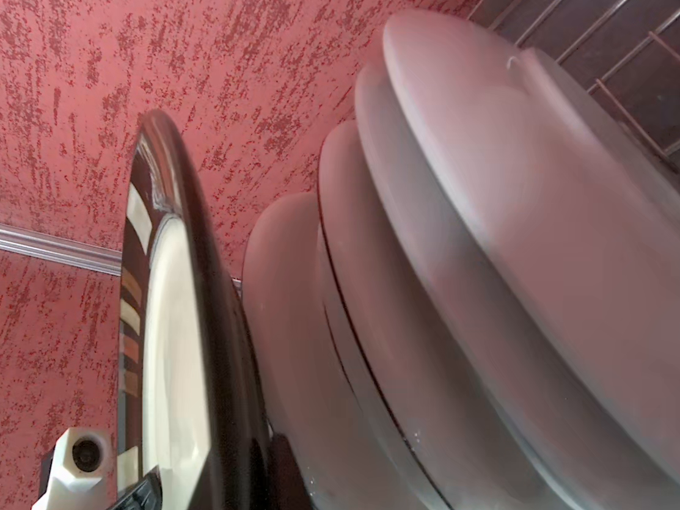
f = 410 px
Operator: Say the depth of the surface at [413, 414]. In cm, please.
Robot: roughly 14.3 cm
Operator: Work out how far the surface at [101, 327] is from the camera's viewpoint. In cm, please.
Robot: roughly 70.2 cm
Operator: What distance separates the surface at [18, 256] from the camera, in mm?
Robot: roughly 657 mm
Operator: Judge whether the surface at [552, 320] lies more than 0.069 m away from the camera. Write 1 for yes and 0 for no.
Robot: 1
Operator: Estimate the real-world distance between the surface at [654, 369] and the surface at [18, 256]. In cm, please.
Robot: roughly 85.9 cm
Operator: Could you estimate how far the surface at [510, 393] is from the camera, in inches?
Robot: roughly 4.7 in
